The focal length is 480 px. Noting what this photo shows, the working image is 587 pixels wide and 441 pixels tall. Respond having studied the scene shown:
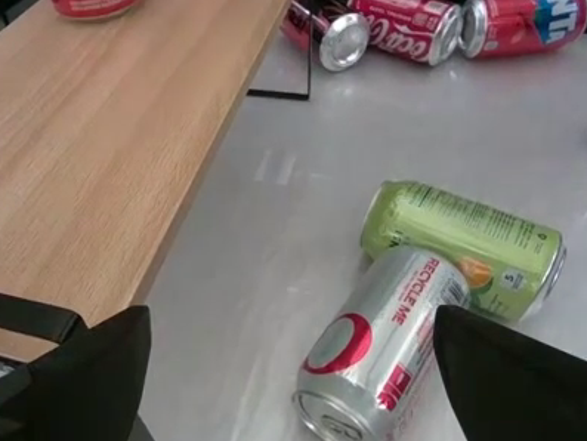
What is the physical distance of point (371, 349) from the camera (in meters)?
0.253

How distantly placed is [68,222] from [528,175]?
15.65 inches

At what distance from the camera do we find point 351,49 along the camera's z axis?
54.4 centimetres

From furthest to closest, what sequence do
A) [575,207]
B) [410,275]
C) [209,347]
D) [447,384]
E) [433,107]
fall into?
1. [433,107]
2. [575,207]
3. [209,347]
4. [410,275]
5. [447,384]

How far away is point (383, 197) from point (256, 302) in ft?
0.386

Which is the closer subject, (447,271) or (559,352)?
(559,352)

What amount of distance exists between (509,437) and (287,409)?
0.766 feet

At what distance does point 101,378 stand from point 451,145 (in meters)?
0.453

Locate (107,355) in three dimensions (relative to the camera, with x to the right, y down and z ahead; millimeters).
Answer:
(-31, 23, 77)

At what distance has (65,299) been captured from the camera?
0.175 metres

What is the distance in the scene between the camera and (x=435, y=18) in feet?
1.738

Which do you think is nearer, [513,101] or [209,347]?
[209,347]

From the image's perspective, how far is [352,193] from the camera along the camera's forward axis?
0.433 meters

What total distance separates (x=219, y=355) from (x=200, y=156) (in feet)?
0.492

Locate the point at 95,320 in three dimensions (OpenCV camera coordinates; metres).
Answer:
(-0.073, 0.037, 0.169)

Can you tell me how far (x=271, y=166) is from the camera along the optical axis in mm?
455

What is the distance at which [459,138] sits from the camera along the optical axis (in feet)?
1.597

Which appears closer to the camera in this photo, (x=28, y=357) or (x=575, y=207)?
(x=28, y=357)

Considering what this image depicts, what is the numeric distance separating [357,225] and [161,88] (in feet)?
0.655

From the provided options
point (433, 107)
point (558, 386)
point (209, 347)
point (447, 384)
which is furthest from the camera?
point (433, 107)

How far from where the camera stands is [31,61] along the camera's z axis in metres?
0.299

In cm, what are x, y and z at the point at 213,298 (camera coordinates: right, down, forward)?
(-6.0, 5.8, 35.2)

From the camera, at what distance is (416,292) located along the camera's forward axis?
0.281 m
